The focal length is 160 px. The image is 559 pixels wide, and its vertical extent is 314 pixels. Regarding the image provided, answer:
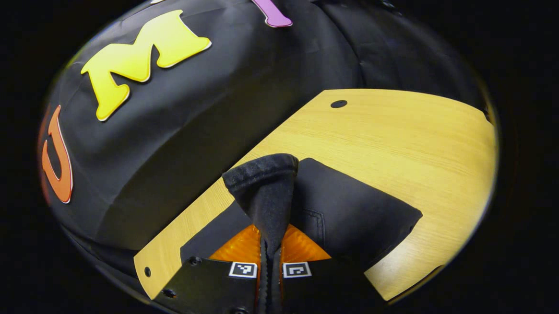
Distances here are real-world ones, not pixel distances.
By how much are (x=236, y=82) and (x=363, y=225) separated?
38.2 cm

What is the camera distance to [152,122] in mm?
212

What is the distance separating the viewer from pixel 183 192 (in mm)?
301

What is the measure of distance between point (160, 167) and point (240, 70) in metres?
0.306

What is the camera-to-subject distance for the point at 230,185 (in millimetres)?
106

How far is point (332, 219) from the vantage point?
152 mm

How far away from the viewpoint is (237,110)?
1.103 ft

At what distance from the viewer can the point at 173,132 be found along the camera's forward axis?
24.9cm

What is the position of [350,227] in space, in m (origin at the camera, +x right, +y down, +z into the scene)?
(0.076, 0.083, 0.133)

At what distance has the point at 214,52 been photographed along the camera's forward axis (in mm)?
249

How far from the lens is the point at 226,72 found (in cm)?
28.7

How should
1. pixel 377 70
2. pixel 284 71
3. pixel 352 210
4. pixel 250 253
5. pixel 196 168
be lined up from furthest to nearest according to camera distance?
pixel 377 70, pixel 284 71, pixel 196 168, pixel 352 210, pixel 250 253

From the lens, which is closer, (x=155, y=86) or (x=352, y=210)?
(x=352, y=210)

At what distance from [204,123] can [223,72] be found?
143 mm

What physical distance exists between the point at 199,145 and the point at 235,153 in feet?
0.313

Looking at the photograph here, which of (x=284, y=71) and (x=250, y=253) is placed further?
(x=284, y=71)

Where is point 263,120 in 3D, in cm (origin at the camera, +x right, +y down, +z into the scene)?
(-4.3, -11.1, 39.5)
